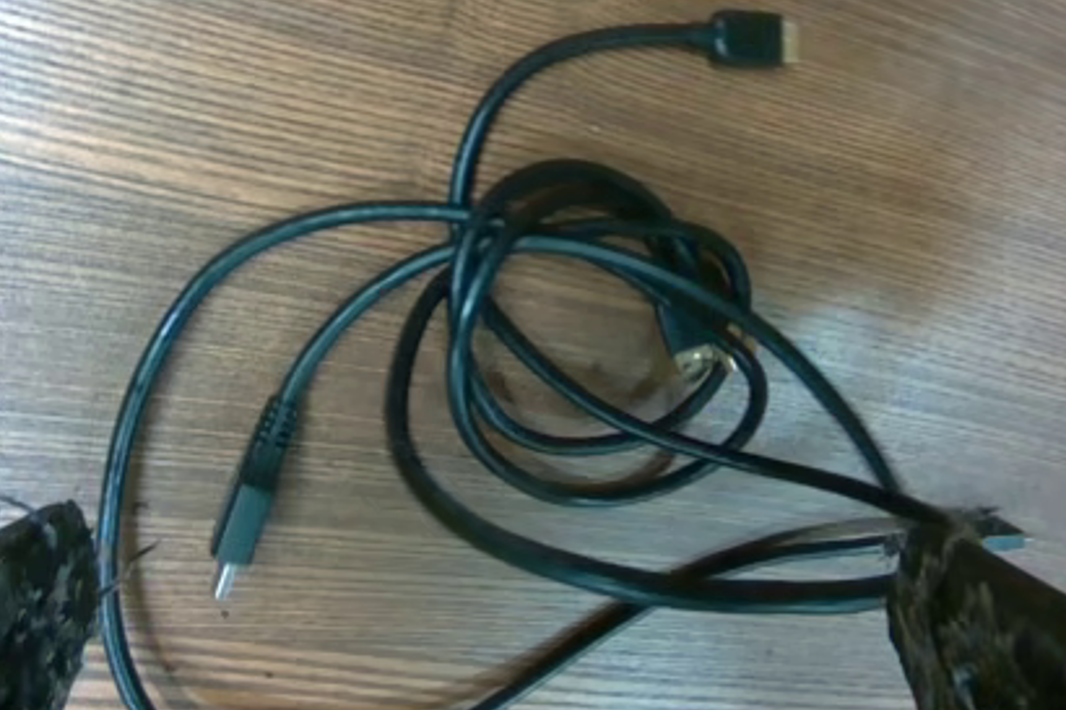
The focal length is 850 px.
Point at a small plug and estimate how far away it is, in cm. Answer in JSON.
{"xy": [248, 508], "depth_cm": 23.2}
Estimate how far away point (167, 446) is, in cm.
22.8
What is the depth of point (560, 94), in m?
0.242
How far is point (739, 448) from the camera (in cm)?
27.8
